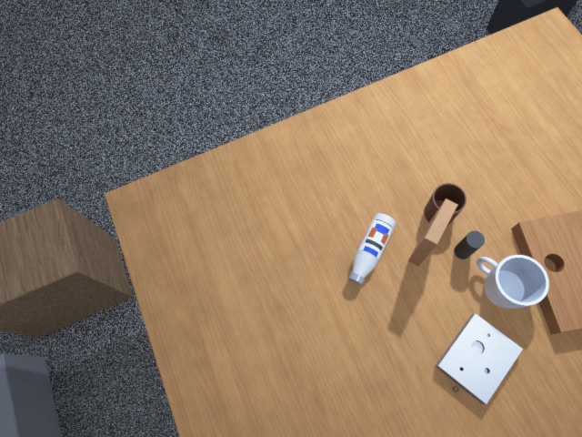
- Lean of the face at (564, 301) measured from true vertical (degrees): 90
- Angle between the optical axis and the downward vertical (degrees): 20
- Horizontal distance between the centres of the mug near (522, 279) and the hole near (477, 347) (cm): 13.7
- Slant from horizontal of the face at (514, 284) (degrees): 0
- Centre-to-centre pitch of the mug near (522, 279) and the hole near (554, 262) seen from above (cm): 9.4
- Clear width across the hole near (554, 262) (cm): 3.7
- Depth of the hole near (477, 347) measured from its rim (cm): 1.0
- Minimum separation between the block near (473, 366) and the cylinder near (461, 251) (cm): 11.2
